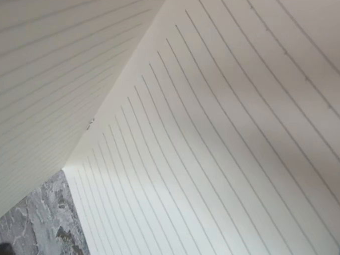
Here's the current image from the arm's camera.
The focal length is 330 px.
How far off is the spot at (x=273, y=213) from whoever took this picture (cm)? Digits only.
12.1

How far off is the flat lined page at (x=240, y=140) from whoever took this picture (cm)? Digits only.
12.7

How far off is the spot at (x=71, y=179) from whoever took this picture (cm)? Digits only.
23.4

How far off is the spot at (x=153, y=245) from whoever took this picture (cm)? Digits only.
17.4

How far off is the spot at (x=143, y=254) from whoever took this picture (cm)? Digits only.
18.0

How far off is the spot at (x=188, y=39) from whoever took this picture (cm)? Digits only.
14.0

